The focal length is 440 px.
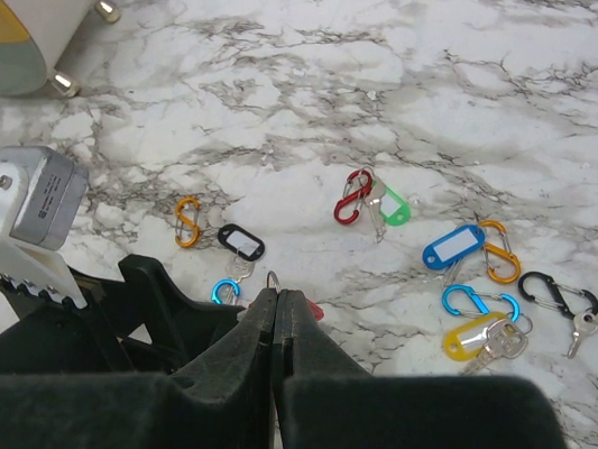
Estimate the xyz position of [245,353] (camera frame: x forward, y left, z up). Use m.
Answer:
(0.089, 0.011, -0.026)

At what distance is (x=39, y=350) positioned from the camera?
8.01 inches

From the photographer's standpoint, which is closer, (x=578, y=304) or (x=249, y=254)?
(x=578, y=304)

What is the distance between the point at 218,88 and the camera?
0.482 meters

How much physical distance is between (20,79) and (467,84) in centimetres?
48.2

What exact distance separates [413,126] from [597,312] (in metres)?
0.206

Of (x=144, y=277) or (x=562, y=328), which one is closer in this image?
(x=144, y=277)

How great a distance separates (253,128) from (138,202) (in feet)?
0.440

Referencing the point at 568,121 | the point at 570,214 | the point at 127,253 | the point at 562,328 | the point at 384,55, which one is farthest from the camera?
the point at 384,55

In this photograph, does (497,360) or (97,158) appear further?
(97,158)

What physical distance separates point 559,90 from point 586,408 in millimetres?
258

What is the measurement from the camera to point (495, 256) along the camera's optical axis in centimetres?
32.5

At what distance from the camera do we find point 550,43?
404mm

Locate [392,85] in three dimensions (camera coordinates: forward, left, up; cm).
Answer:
(42.5, -8.9, 13.1)

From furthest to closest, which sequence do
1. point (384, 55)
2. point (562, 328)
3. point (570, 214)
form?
point (384, 55), point (570, 214), point (562, 328)

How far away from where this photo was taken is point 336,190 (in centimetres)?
38.6

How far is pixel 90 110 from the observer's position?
1.698ft

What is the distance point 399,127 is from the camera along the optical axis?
1.314 ft

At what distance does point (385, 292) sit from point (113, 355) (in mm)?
196

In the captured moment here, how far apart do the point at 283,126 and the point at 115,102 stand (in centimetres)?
21.7

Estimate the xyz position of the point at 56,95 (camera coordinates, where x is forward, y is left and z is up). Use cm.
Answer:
(54.7, 29.8, 15.8)

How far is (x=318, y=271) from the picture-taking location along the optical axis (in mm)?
355

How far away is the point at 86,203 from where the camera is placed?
451 millimetres
